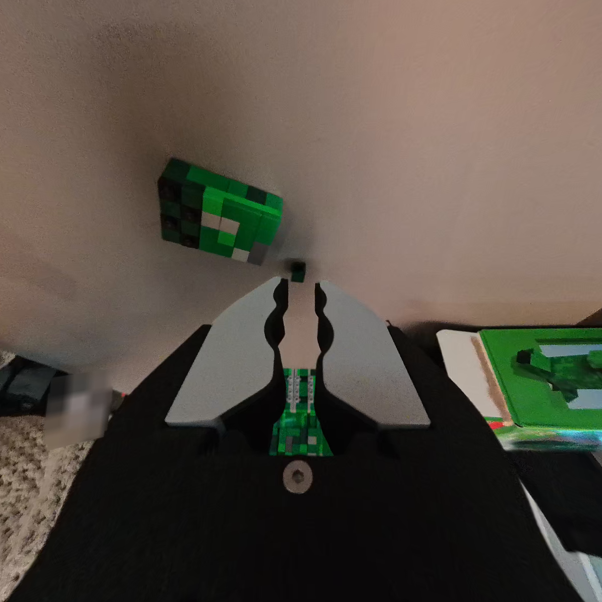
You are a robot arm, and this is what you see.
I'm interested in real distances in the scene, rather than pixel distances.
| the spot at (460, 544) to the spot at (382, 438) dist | 2.2 centimeters |
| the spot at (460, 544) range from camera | 4.1 centimeters |
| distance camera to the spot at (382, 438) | 6.2 centimeters |
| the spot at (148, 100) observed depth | 8.9 centimeters |
